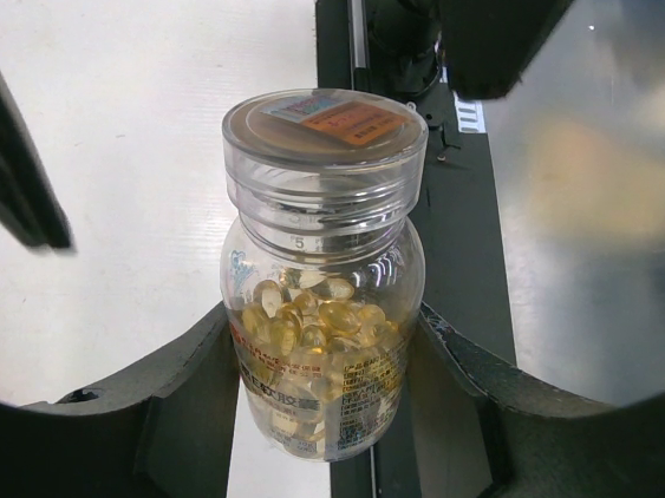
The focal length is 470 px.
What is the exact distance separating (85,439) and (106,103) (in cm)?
39.9

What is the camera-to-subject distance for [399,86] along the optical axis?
0.44m

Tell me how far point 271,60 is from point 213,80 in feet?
0.19

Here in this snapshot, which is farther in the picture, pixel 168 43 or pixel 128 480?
pixel 168 43

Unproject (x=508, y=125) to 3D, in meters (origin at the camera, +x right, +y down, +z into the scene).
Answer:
(0.176, -0.123, 0.463)

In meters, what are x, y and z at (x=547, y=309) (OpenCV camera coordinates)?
(0.193, 0.055, 0.414)

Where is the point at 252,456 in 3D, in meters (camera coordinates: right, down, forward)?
(-0.059, 0.153, 0.338)

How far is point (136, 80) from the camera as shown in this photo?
0.40 metres

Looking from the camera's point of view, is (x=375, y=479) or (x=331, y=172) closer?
(x=331, y=172)

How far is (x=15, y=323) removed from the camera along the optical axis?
33.0 centimetres

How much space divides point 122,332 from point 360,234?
0.31 metres

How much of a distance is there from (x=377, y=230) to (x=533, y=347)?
0.36 m

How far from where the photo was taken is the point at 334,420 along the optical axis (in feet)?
0.40

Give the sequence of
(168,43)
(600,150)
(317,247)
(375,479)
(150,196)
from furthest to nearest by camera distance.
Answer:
(600,150)
(168,43)
(150,196)
(375,479)
(317,247)

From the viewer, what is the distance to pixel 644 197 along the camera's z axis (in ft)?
1.55

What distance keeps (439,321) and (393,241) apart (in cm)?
3.2

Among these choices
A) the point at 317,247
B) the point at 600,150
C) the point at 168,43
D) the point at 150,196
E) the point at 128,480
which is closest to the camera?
the point at 128,480

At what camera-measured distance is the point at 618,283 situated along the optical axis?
437 millimetres

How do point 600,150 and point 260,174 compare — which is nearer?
point 260,174

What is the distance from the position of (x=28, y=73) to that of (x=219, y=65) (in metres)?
0.15

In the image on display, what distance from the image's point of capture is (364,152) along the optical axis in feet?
0.27

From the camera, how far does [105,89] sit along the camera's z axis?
39.0 centimetres

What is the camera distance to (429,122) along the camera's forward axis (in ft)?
1.44
